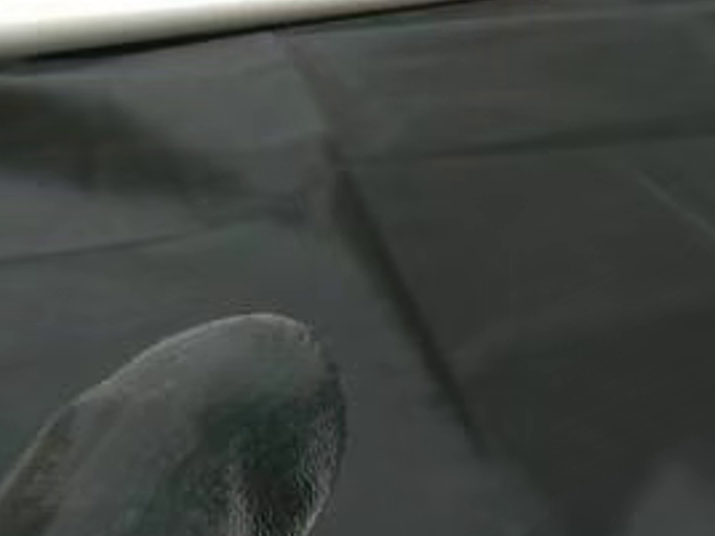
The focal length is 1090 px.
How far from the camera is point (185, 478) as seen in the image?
0.237 ft

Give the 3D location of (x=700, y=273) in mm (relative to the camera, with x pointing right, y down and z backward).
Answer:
(99, 1, -302)

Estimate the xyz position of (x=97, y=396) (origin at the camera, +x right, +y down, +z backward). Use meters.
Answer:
(-0.018, 0.009, -0.079)

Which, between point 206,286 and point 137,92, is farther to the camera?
point 137,92

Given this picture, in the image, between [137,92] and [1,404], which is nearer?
[1,404]

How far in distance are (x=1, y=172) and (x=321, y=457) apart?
14.07 inches

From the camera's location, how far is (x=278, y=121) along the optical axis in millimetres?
450

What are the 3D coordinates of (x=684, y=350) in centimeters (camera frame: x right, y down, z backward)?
(8.3, 2.1, -26.8)

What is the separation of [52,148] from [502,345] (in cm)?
23.3

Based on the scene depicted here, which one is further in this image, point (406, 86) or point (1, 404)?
point (406, 86)

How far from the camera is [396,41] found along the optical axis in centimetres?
53.0

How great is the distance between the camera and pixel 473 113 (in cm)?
43.6

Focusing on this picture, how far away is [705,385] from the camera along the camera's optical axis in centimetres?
25.3

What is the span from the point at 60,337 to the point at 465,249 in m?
0.117

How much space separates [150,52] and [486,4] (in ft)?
0.590

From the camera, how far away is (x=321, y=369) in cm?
9.6

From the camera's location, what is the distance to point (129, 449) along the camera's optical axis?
0.072m

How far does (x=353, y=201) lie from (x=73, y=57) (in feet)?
0.786

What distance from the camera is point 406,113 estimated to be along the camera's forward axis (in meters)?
0.442

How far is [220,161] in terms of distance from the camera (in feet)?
1.372

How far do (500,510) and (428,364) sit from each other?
60mm
